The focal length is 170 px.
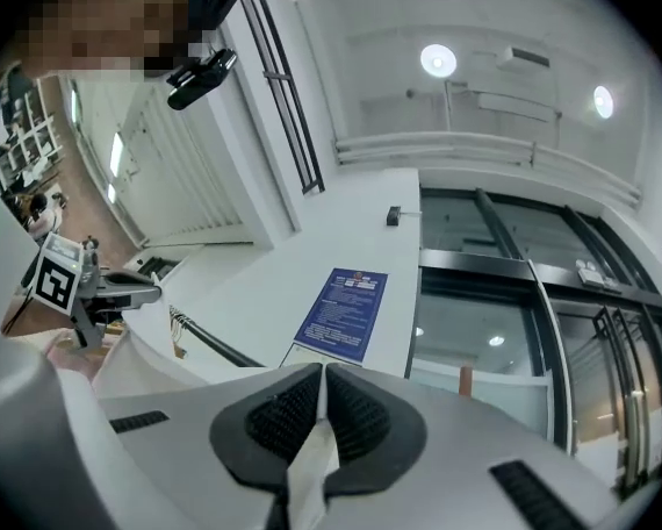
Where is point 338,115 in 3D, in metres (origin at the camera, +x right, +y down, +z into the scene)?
(0.147, -2.557, 2.536)

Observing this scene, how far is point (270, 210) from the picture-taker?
1.299 meters

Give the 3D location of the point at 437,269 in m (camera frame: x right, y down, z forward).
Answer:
(0.757, 0.021, 1.153)

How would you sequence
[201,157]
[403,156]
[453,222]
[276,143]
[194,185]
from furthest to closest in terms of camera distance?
[403,156]
[453,222]
[194,185]
[201,157]
[276,143]

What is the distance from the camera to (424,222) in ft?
6.647

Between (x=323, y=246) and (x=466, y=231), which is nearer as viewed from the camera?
(x=323, y=246)

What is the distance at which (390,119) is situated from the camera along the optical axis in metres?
2.778

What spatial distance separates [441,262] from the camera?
118.2cm

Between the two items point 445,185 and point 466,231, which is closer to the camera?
point 466,231

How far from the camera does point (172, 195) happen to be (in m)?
1.889

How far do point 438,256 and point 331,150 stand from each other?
2.530 m

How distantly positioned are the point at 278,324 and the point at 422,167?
9.533ft

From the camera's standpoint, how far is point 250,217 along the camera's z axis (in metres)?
1.252

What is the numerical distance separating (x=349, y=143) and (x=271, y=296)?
115.11 inches

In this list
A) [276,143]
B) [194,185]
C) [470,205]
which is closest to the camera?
[276,143]

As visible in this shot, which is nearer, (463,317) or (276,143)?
(463,317)

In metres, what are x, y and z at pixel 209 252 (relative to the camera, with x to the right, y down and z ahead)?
(-1.345, -0.152, 1.718)

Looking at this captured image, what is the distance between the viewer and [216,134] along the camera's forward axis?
856 millimetres

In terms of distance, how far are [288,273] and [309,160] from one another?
1.687m

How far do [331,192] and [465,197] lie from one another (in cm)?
207.8

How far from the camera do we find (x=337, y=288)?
86.6 cm

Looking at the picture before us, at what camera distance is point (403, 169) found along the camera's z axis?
2.467m

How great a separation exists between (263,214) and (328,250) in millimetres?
567
